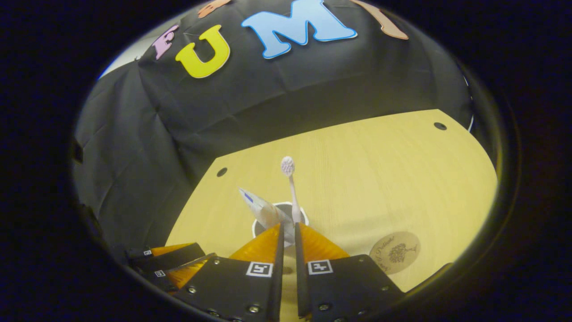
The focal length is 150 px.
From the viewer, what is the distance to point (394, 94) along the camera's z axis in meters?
0.362

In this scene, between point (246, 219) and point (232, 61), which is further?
point (232, 61)

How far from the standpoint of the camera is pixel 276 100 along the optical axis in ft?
1.695

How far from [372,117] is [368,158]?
10.78 inches

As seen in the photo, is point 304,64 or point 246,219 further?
point 304,64

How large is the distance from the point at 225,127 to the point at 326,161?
1.790ft

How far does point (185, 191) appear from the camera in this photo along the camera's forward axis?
30.78 inches

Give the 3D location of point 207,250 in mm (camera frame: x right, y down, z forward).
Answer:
(-211, 258, 271)

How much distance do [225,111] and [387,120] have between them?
693 mm

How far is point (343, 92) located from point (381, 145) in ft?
0.851

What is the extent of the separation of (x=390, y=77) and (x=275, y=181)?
58.9cm

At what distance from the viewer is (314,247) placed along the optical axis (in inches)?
3.71

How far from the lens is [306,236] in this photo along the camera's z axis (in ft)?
0.366

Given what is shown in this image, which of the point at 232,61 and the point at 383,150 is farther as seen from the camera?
the point at 232,61

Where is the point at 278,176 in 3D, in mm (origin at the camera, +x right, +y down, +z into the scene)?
(-23, 40, 418)

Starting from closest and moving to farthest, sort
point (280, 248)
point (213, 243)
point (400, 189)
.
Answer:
point (280, 248), point (400, 189), point (213, 243)

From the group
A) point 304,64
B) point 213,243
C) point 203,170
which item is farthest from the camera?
point 203,170

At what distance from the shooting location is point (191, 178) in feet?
2.770

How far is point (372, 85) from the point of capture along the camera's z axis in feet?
1.226

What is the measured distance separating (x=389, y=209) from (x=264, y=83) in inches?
23.37

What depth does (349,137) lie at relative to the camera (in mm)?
434

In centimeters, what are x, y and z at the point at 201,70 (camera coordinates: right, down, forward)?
(-39.6, -49.5, 43.8)

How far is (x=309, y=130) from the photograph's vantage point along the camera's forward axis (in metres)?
0.585
